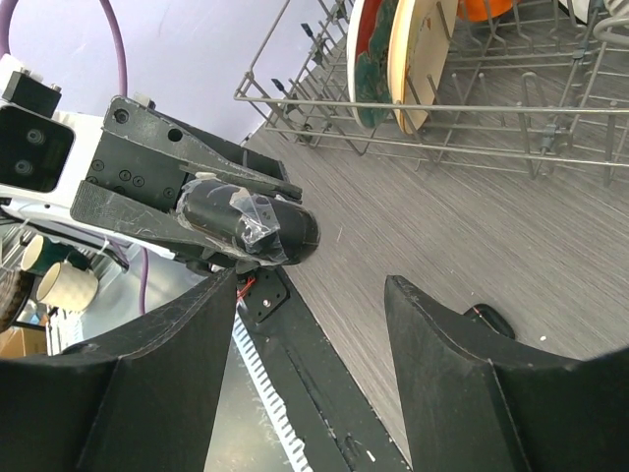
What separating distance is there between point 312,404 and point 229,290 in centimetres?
38.9

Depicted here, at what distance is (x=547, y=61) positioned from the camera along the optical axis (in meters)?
0.455

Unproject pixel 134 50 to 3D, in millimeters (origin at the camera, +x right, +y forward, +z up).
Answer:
(-296, 621, 301)

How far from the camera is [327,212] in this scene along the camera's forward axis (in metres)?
0.575

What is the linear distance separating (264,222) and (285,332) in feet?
1.397

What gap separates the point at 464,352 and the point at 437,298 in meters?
0.390

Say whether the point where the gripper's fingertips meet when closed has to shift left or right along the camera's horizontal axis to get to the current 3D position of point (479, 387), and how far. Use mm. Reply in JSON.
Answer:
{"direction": "right", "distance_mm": 30}

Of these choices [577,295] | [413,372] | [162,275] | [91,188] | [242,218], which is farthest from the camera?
[162,275]

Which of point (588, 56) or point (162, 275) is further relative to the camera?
point (162, 275)

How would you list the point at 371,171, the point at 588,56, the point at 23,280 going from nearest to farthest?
the point at 588,56
the point at 371,171
the point at 23,280

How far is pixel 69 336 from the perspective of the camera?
2.743ft

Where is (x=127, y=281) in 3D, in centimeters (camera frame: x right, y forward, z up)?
(-38.9, 78.9, -9.5)

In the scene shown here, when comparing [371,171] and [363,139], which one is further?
[371,171]

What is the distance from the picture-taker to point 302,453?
463 mm

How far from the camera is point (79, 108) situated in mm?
636

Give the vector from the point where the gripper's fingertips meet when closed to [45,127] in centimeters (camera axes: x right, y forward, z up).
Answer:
(-14.6, 6.0, 7.8)

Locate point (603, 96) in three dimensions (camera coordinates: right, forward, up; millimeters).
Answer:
(311, 411, 150)

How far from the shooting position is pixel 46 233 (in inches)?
29.09

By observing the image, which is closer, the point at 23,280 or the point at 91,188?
the point at 91,188

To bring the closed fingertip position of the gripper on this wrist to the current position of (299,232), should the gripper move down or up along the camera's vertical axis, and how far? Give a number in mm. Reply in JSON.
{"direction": "up", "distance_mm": 19}

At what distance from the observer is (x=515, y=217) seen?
429mm

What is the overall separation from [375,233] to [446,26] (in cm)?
27.1

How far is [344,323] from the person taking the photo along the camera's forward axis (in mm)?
497

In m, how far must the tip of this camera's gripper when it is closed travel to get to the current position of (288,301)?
0.415

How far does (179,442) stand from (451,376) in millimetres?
63

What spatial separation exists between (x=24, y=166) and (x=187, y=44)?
0.535 m

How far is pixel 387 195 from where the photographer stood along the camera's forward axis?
0.531 meters
